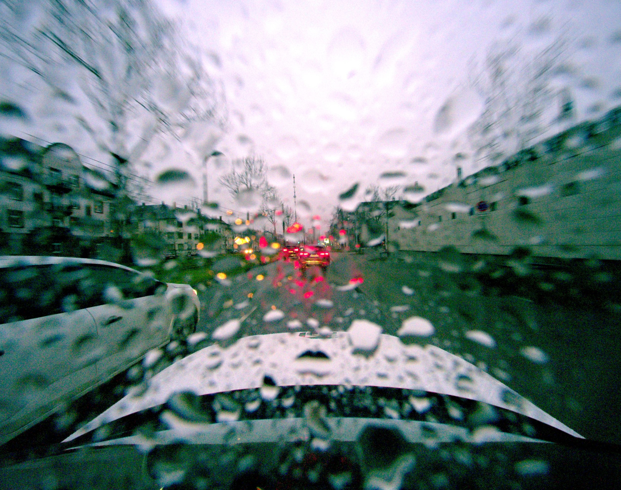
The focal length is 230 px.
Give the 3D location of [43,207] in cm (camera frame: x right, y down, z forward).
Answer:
(-3716, -490, 3179)

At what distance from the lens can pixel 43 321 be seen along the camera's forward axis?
1.82 meters

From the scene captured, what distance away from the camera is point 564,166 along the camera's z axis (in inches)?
453

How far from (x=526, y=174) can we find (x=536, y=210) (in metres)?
2.23

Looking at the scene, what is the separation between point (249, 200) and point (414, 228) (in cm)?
2096

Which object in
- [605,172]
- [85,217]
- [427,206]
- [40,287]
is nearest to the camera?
[40,287]

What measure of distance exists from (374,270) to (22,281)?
11837 mm

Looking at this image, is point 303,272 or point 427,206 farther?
point 427,206

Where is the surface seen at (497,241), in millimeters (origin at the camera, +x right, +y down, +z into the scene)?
(12486, -173, 15858)

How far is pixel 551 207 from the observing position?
12.2m

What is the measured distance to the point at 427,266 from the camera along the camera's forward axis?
12.6 m

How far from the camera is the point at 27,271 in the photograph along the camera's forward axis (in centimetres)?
184

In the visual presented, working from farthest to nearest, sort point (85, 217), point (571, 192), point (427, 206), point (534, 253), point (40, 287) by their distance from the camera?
point (85, 217) > point (427, 206) > point (534, 253) > point (571, 192) > point (40, 287)

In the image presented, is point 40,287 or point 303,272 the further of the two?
point 303,272

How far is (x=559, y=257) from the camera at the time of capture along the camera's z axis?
466 inches

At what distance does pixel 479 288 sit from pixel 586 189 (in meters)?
9.43

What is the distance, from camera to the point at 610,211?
9734 millimetres

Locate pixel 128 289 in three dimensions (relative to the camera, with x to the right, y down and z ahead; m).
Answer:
(-2.05, 0.50, 2.56)

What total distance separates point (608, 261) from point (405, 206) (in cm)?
2465

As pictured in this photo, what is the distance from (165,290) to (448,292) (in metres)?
6.59

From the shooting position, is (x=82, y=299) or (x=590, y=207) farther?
(x=590, y=207)

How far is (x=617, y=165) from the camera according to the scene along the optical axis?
944 centimetres

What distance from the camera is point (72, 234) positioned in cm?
3534
